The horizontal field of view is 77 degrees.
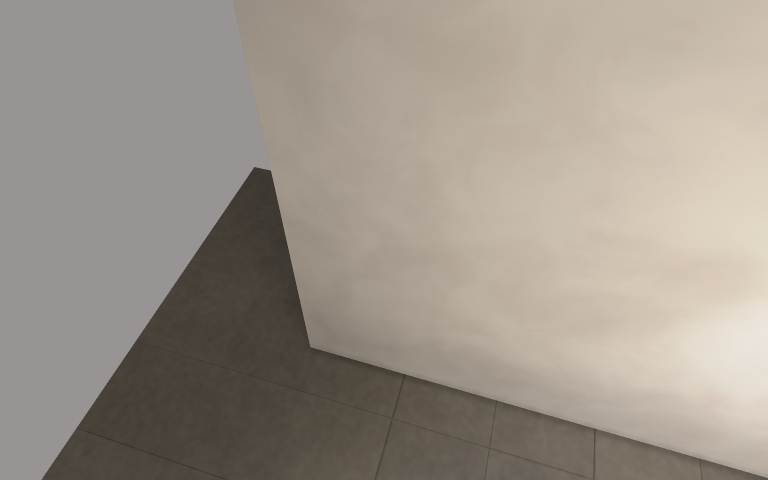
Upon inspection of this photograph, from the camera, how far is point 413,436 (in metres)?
2.424

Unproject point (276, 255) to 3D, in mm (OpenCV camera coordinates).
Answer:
(-691, 100, 3117)

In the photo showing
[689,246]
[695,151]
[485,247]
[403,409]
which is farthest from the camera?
[403,409]

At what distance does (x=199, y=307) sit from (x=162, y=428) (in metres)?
0.700

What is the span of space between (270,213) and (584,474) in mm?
2406

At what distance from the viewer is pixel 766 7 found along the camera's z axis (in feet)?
2.990

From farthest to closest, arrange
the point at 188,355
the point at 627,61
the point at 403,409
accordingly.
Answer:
the point at 188,355 > the point at 403,409 > the point at 627,61

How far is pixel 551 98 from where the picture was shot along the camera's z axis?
1.174 m

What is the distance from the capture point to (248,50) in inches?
52.07

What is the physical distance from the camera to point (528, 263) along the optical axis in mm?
1654

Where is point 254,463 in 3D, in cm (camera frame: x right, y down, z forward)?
(-62.3, 107.6, 233.3)

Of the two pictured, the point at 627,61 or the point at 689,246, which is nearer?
the point at 627,61

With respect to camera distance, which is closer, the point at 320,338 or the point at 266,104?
the point at 266,104

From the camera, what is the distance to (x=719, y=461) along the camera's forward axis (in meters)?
2.344

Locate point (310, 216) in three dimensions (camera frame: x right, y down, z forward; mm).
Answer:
(-274, -88, 1806)

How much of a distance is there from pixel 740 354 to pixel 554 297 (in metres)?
0.661

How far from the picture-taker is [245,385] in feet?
8.446

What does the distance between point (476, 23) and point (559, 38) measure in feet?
0.605

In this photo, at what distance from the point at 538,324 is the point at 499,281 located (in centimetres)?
29.3

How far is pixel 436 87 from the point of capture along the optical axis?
4.075 feet

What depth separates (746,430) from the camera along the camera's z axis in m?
2.061

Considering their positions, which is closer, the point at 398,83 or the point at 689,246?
the point at 398,83

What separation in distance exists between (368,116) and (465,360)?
1384mm
